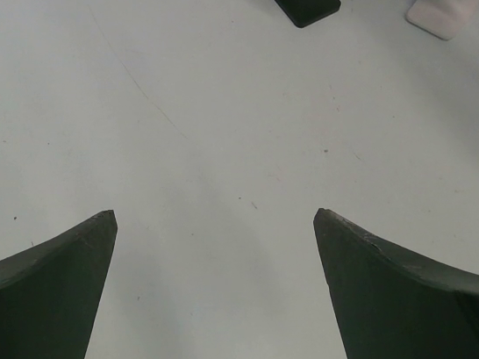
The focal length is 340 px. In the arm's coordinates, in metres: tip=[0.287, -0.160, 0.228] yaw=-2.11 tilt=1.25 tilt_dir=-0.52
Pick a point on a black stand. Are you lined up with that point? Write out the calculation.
Black stand: at (307, 1)
Spot straight below the gripper: (229, 262)
Offset right in the picture ~ 0.112 m
Offset up in the picture ~ 0.337 m
Picture right, in the arm's axes = (cos(yaw), sin(yaw)) = (cos(-2.11), sin(-2.11)) = (-0.513, -0.858)
Picture up, in the arm's axes = (-sin(yaw), cos(yaw)) = (0.858, -0.513)
Move = offset right * picture right + offset up * picture up = 0.112 * (-0.513, -0.858) + 0.337 * (0.858, -0.513) = (0.232, -0.269) m
Target = tip + move = (0.287, -0.160) + (0.232, -0.269) = (0.519, -0.429) m
Distance to move = sqrt(0.232**2 + (-0.269)**2) = 0.355 m
Lined up (within 0.02 m)? 0.355 >= 0.02, so no
